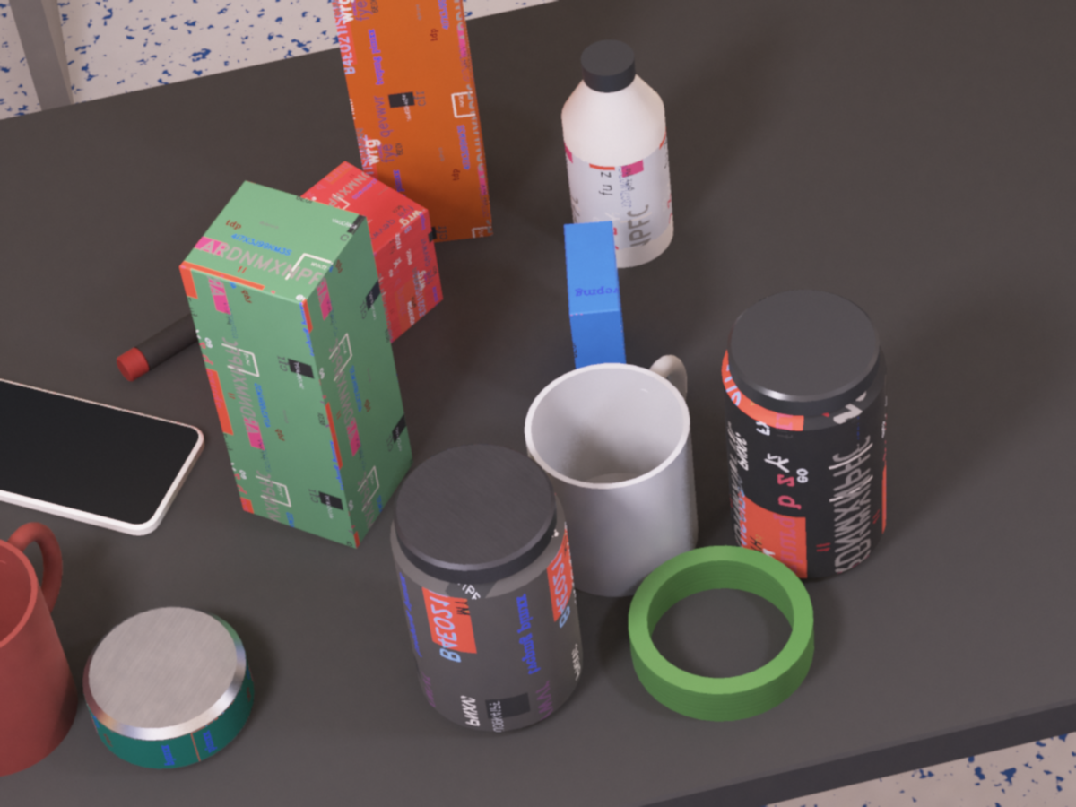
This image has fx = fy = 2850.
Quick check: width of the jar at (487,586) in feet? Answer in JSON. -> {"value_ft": 0.3}
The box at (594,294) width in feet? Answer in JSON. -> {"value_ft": 0.1}
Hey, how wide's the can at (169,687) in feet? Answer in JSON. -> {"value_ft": 0.3}
